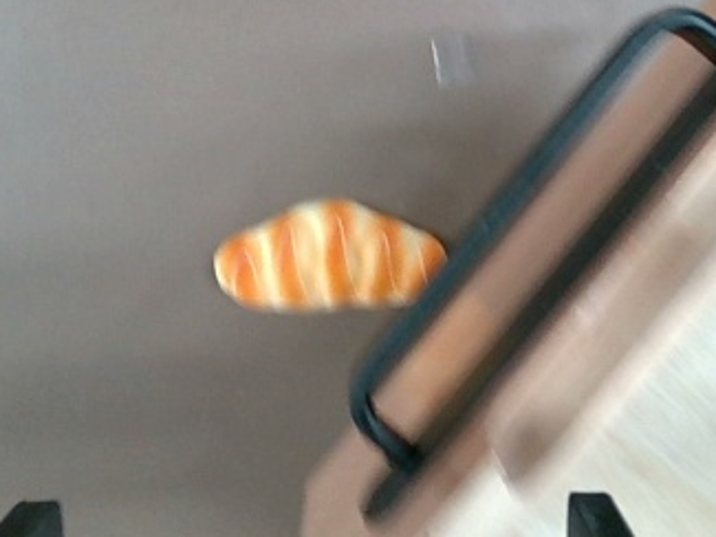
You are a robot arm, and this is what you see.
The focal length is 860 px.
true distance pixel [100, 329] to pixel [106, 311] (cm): 1.2
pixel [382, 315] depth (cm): 53.1
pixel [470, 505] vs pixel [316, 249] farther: pixel [316, 249]
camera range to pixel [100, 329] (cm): 53.1
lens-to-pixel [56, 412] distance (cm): 53.9
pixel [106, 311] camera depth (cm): 52.9
